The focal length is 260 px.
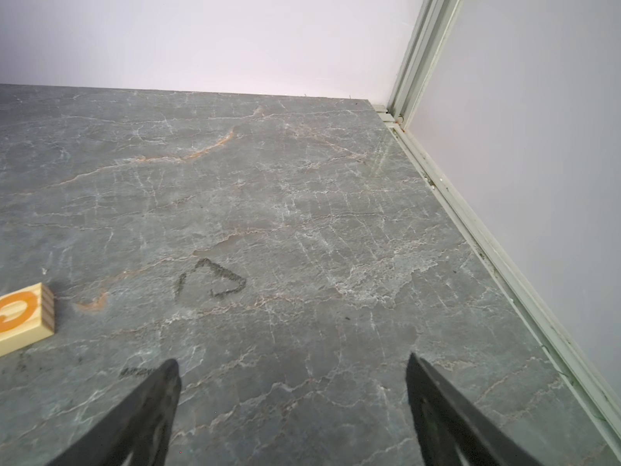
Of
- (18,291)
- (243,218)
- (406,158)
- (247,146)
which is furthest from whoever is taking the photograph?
(406,158)

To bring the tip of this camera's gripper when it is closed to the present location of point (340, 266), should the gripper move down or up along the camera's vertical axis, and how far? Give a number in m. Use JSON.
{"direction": "up", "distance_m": 0.024}

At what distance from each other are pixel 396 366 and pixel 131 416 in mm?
150

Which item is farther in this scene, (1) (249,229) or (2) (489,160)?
(2) (489,160)

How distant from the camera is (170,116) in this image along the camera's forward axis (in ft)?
1.040

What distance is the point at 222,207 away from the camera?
0.234 metres

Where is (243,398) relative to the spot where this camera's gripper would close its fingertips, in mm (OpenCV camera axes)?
(-32, 38, 51)

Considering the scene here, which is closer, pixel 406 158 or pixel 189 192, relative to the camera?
pixel 189 192

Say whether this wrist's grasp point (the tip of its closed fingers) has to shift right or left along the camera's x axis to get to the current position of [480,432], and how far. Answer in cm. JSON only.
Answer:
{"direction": "right", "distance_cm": 5.0}

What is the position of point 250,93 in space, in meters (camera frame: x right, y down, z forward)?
(-0.089, -0.190, 0.372)

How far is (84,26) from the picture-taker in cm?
29.1

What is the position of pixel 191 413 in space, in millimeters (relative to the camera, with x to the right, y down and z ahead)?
(-65, 91, 138)

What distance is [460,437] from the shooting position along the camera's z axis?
0.075 m

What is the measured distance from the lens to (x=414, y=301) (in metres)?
0.206

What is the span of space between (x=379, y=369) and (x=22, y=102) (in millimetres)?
469

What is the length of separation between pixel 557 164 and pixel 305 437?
326 millimetres

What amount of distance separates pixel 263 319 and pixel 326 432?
0.069 m

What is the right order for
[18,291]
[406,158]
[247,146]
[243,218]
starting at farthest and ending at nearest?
[406,158] > [247,146] > [243,218] > [18,291]

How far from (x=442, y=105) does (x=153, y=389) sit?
1.505ft

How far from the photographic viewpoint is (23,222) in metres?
0.190

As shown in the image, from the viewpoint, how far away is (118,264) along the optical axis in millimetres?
183

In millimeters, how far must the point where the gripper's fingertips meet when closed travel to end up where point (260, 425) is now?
69

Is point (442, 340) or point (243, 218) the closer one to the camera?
point (442, 340)

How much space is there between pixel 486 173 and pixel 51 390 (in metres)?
0.440

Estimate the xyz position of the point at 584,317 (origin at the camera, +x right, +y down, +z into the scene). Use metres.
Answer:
(0.222, 0.064, 0.232)

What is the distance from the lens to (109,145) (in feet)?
0.861

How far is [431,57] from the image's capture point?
394 millimetres
